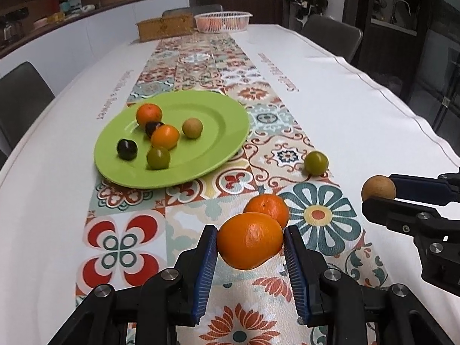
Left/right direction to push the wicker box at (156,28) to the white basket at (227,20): right.
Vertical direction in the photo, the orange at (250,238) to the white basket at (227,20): up.
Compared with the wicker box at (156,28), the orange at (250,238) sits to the right in the photo.
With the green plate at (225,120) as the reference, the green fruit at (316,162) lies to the right in the picture.
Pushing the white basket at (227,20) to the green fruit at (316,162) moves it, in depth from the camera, closer
